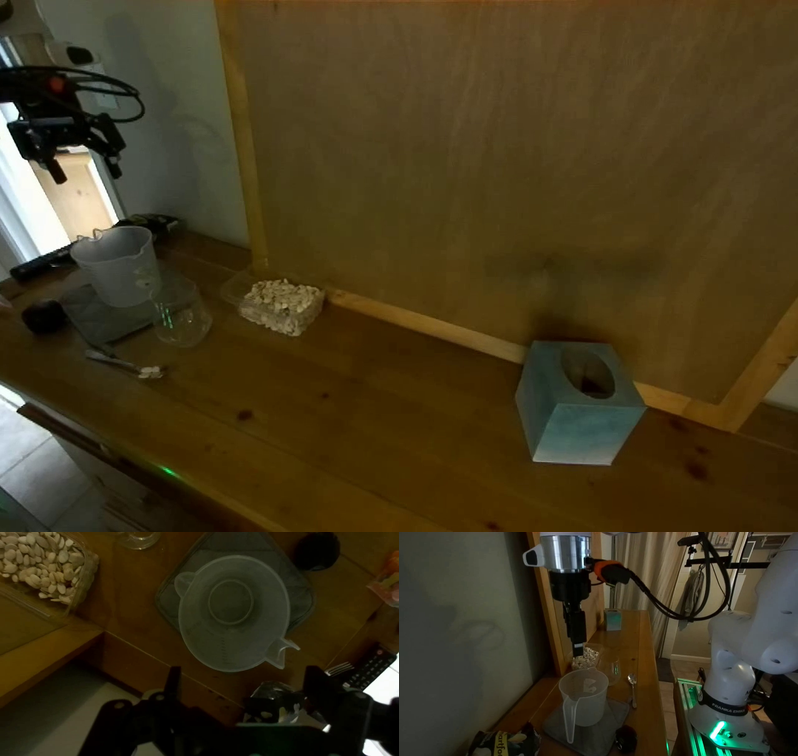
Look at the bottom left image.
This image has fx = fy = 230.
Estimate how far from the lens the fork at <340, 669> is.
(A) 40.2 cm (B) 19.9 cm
A
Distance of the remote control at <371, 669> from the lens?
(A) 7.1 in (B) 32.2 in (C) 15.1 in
C
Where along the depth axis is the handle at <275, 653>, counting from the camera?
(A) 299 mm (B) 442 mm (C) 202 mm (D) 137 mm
A
